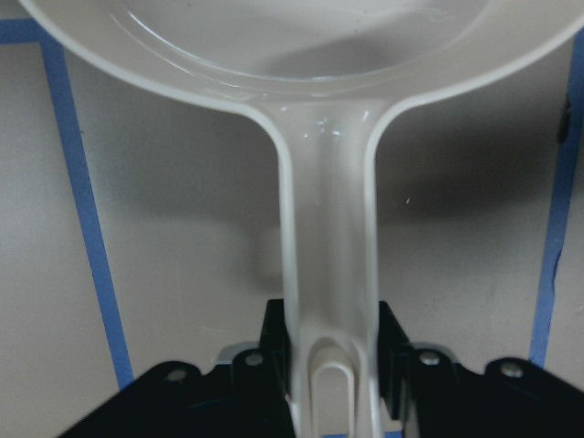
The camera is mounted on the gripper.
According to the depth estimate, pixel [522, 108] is 0.200 m from the camera.
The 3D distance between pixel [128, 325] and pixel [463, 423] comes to 0.202 m.
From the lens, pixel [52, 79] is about 0.193 m away.
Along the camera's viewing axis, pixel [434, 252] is 0.224 m out.
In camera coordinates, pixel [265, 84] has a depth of 0.186 m.
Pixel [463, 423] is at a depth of 0.076 m.
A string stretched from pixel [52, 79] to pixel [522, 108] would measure 0.217 m.
